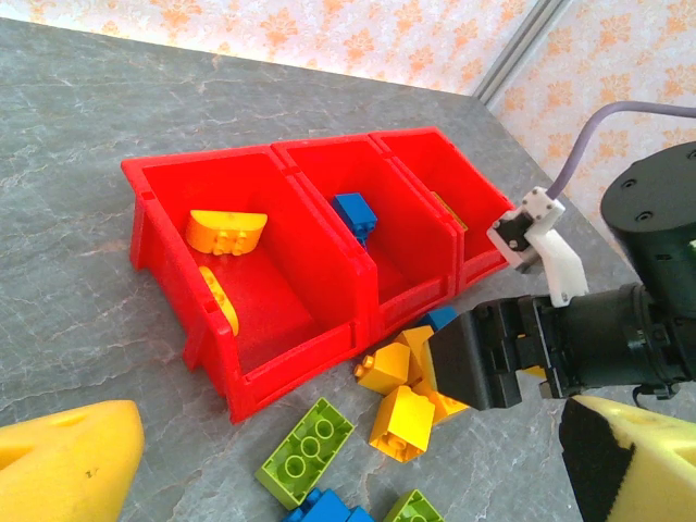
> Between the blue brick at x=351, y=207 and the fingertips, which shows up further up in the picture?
the blue brick at x=351, y=207
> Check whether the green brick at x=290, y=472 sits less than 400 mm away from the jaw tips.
yes
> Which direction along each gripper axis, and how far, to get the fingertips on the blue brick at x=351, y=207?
right: 3 mm, down: 63 mm and forward: 335 mm
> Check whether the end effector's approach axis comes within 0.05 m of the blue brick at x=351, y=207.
no
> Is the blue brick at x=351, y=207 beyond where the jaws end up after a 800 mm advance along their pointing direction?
no
